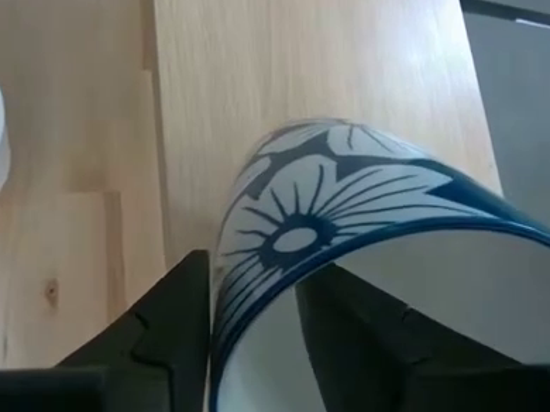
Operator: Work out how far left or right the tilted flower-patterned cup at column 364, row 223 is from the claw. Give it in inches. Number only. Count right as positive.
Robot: +0.6
